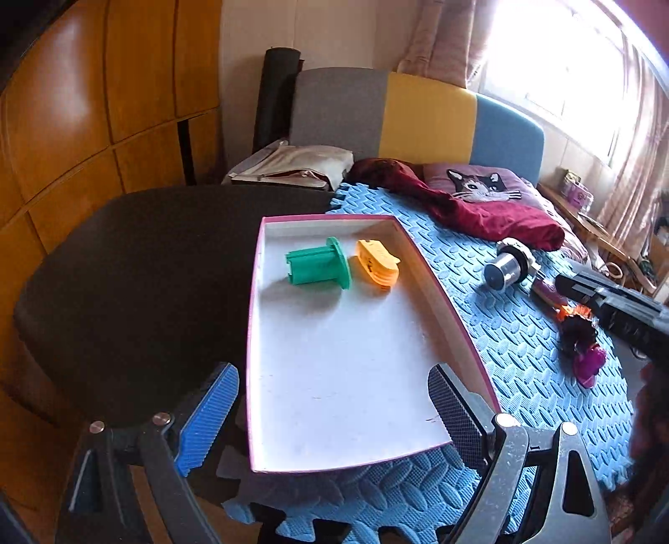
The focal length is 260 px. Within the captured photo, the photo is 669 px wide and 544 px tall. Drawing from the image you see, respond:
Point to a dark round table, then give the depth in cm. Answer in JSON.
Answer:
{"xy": [138, 276], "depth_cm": 30.6}

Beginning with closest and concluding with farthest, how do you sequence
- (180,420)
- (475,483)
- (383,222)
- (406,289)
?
(180,420) → (475,483) → (406,289) → (383,222)

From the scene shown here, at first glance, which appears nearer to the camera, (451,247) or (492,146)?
(451,247)

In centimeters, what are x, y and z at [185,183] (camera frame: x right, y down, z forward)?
(-69.7, -51.8, 99.7)

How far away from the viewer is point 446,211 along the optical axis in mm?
409

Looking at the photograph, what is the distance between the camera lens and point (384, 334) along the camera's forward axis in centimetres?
23.9

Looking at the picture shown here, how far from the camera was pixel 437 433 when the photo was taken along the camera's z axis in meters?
0.170

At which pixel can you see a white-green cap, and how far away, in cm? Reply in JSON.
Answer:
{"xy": [507, 264], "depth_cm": 27.7}

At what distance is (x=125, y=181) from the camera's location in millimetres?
631

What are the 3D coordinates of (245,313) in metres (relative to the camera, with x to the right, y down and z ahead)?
(-0.095, 0.023, 0.267)

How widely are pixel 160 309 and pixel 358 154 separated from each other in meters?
0.922

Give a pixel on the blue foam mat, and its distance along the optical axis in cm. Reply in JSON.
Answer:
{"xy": [522, 334], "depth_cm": 25.0}

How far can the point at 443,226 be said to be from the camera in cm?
41.3

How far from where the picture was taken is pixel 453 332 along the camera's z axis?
22.7 cm

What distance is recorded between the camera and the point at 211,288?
0.292m

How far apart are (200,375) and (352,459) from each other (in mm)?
155

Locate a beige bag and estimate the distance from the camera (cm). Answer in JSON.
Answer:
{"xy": [292, 167], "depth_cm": 61.6}

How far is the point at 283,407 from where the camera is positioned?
0.182 m

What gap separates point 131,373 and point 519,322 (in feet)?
1.508

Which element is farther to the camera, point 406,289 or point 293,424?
point 406,289

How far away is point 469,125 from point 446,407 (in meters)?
1.094
